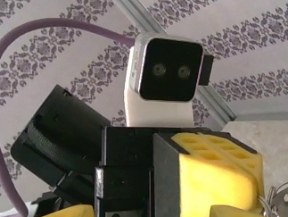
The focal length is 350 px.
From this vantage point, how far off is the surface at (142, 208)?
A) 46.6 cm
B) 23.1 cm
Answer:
B)
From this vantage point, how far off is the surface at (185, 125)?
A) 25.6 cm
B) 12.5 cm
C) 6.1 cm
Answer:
A)
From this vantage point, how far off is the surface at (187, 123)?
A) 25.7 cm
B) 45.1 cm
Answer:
A)
